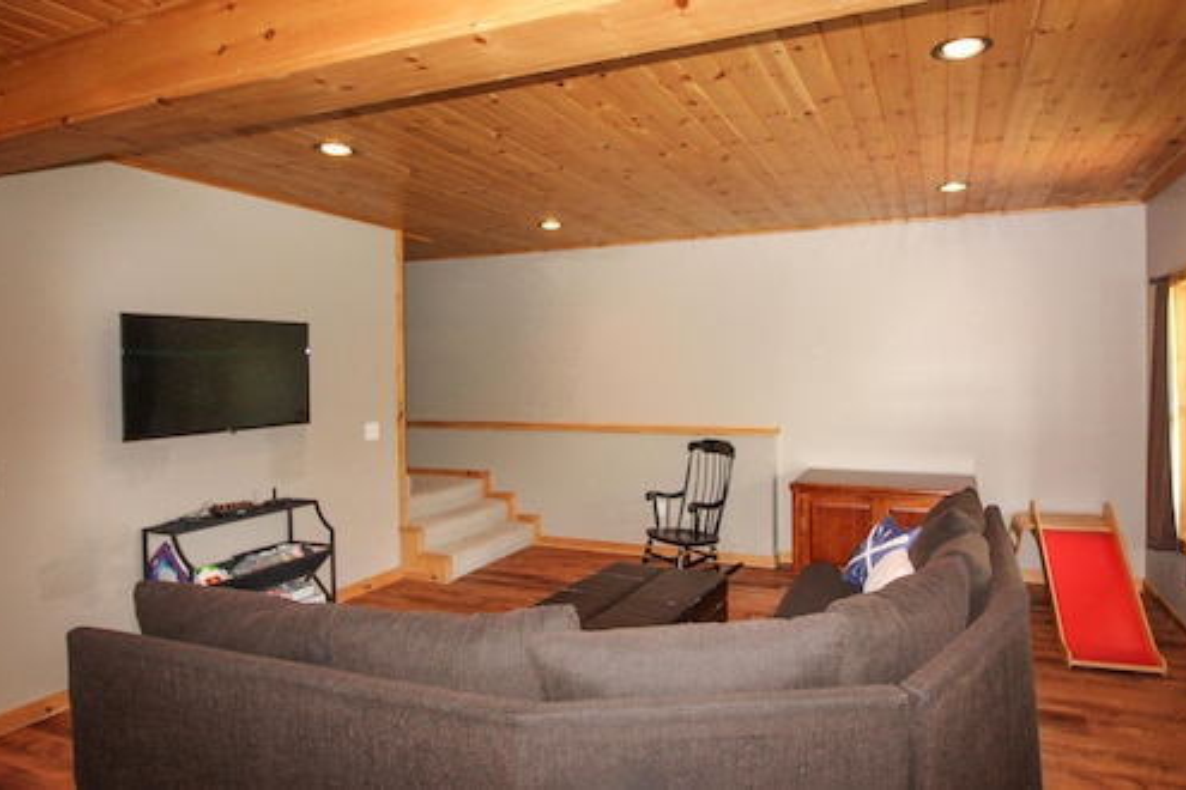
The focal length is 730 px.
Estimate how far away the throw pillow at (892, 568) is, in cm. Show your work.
Edge pixels: (862, 590), (913, 565)
Actual span ≈ 22.5 cm
Span in the image = √((913 - 862)² + (590 - 565)²) = 57 px
Distance = focal length × actual span / span in the image = 730 × 22.5 / 57 = 288.2 cm
